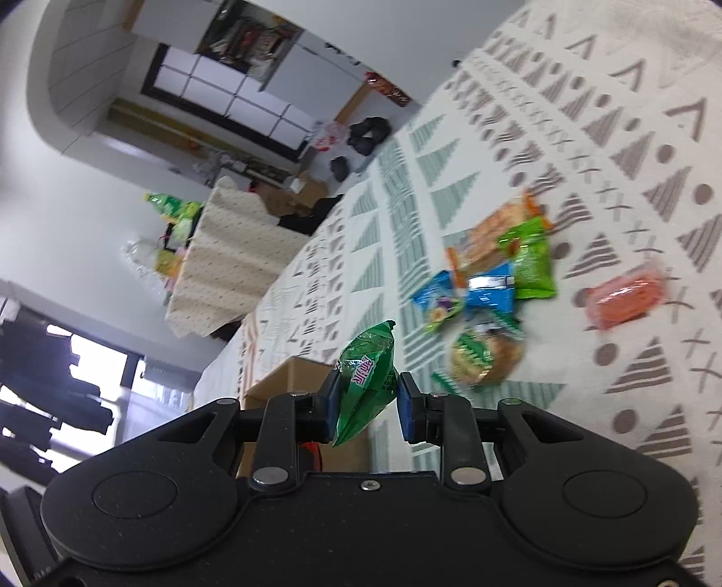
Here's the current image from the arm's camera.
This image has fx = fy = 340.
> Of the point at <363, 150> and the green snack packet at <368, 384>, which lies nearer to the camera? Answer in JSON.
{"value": "green snack packet at <368, 384>"}
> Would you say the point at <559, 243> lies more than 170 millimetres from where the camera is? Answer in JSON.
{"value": true}
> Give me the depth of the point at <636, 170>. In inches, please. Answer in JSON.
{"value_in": 7.0}
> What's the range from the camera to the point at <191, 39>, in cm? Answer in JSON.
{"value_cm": 175.7}
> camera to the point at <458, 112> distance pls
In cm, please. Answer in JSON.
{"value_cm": 39.7}
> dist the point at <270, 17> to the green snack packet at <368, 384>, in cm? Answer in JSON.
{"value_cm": 313.7}
